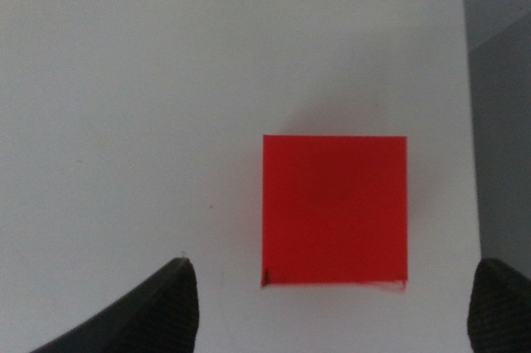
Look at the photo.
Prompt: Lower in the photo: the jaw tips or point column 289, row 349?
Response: point column 289, row 349

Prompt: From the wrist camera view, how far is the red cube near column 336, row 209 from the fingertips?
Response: 4.1 centimetres

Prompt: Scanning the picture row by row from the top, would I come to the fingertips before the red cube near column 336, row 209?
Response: no

